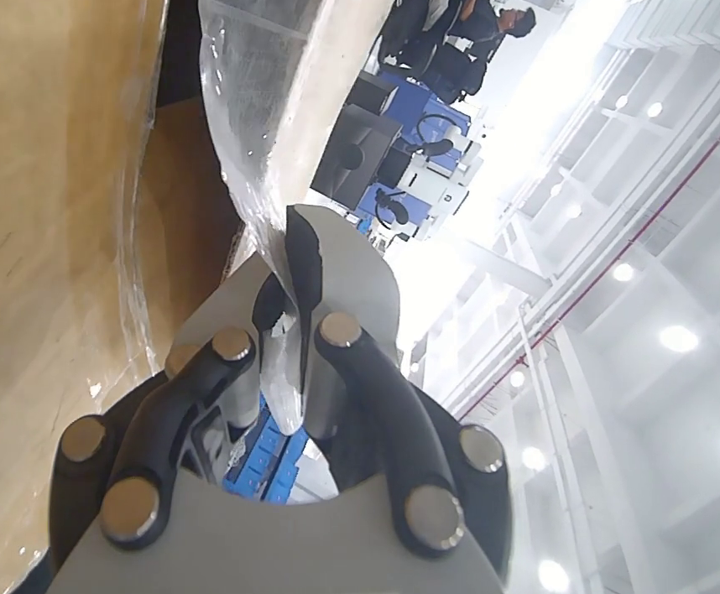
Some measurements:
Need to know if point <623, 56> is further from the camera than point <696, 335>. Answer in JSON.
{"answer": true}
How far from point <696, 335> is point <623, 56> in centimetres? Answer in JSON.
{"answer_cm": 389}
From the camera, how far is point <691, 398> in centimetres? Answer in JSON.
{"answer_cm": 368}
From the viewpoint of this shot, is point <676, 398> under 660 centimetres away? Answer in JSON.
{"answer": true}
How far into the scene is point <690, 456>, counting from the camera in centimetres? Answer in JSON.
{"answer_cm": 357}
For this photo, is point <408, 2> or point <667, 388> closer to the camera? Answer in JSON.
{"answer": "point <408, 2>"}
